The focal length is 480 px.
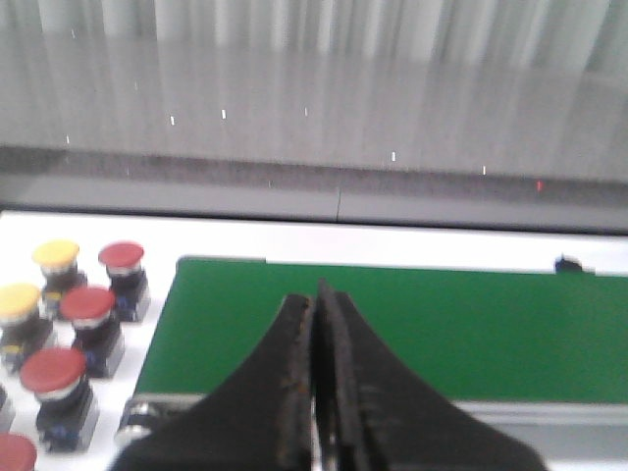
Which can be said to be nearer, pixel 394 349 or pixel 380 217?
pixel 394 349

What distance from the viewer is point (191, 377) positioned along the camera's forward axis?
12.96 inches

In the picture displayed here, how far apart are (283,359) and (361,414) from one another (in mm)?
23

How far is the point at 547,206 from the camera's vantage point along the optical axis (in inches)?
24.81

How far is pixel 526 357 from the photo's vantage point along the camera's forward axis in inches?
14.34

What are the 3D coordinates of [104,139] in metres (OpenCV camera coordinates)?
(-0.253, -0.089, 0.582)

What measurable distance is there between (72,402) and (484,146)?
1.826ft

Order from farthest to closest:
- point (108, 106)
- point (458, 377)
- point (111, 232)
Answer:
point (108, 106)
point (111, 232)
point (458, 377)

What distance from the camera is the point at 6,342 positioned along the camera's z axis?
38.1 cm

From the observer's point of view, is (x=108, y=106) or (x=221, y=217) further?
(x=108, y=106)

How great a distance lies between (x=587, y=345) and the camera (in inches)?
14.98

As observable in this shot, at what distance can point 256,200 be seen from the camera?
0.61 m

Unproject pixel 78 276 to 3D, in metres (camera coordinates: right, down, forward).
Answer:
(-0.218, 0.058, 0.448)

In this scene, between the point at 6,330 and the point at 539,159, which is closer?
the point at 6,330

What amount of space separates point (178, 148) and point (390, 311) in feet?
1.08

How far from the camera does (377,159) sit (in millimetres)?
593

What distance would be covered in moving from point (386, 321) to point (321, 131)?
1.111 feet

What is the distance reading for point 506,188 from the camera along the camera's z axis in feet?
1.96

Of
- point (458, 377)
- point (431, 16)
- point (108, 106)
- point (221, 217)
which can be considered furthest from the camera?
point (431, 16)

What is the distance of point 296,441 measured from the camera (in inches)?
2.41

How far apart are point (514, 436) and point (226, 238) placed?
14.56 inches

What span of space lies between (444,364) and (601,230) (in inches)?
17.27

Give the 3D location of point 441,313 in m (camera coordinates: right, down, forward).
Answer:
(0.104, 0.082, 0.399)
